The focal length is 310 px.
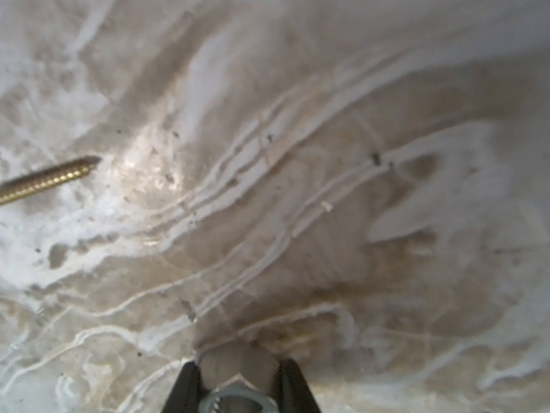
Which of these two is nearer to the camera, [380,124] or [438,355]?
[380,124]

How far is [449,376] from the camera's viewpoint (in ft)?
0.313

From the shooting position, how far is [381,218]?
0.073 meters

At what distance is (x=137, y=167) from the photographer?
6.8cm

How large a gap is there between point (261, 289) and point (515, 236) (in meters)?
0.058

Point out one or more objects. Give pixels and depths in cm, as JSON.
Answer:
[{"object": "brass screw", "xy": [22, 189], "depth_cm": 7.0}, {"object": "silver nut", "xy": [239, 411], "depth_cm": 9.1}]

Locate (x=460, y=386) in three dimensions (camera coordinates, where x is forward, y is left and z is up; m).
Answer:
(0.097, -0.052, -0.048)

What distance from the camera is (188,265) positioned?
0.080m

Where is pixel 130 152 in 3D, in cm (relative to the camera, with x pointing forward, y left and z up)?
(6.6, 3.2, 1.1)

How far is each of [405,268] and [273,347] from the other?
1.67 inches

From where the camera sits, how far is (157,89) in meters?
0.060

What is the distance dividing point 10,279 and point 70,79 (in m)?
0.063

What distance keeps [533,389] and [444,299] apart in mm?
42

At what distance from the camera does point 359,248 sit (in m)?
0.076

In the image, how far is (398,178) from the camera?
68 mm

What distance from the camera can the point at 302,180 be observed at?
0.225 feet
